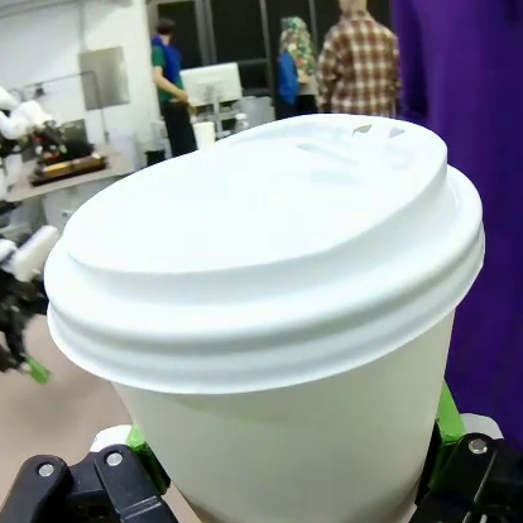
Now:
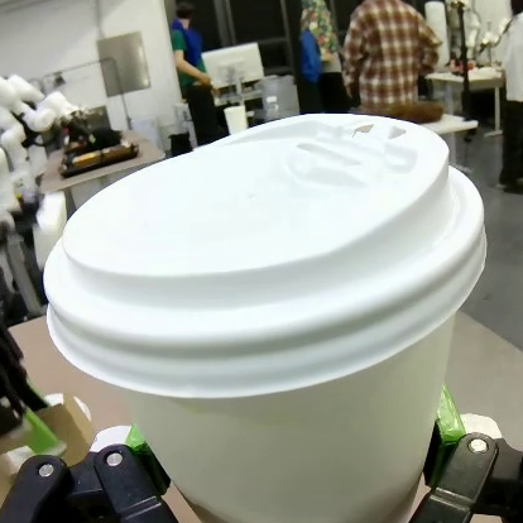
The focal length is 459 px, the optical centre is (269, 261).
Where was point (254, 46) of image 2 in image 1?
[234, 65]
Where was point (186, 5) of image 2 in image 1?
[167, 22]
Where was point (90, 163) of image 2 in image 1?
[60, 173]
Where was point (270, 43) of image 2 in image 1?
[251, 64]
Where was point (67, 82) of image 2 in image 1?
[47, 94]
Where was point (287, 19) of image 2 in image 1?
[268, 40]
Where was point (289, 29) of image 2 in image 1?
[270, 51]
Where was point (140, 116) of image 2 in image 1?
[118, 131]
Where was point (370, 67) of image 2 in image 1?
[343, 88]
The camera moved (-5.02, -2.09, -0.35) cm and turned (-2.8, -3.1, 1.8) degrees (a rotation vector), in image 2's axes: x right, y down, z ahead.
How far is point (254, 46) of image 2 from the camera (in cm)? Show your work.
Same point in image 1: (234, 65)
Lens distortion: too large to triangulate
Estimated depth ≈ 462.7 cm
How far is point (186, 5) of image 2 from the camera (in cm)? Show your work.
Same point in image 1: (167, 22)
Lens distortion: too large to triangulate
Estimated depth ≈ 376.2 cm
